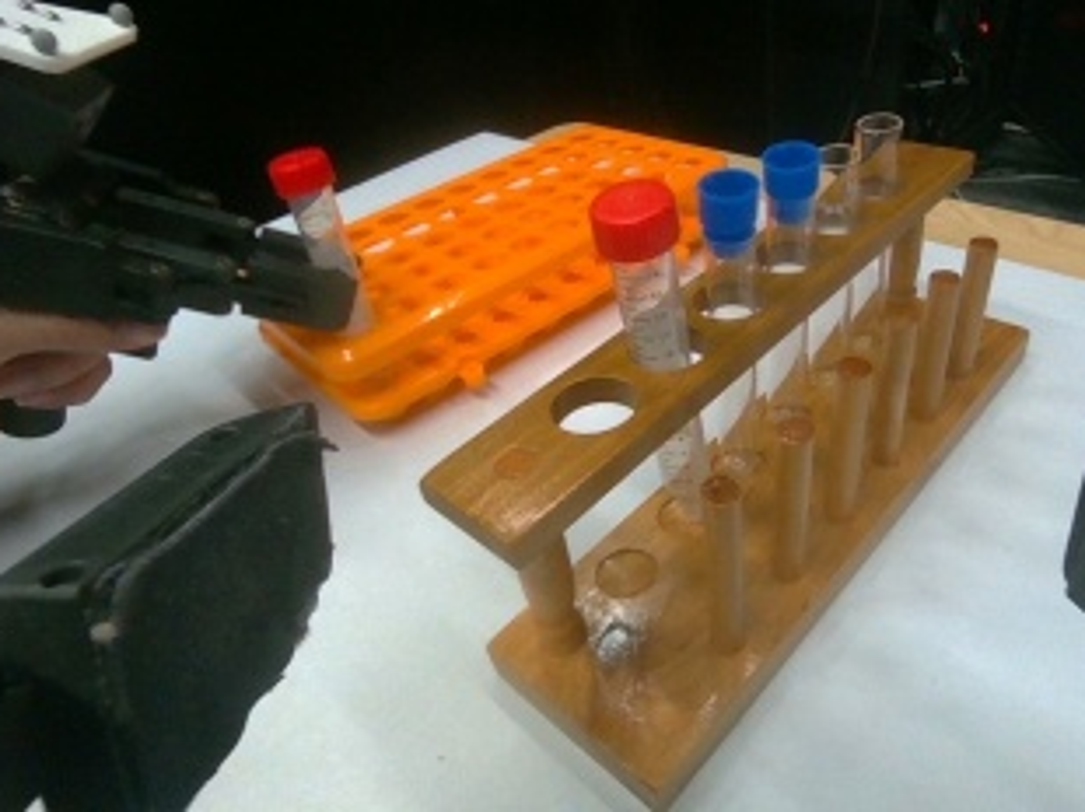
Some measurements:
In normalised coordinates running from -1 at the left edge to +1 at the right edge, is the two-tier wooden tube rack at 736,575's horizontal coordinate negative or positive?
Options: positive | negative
positive
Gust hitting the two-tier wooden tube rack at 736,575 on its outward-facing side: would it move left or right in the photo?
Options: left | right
left
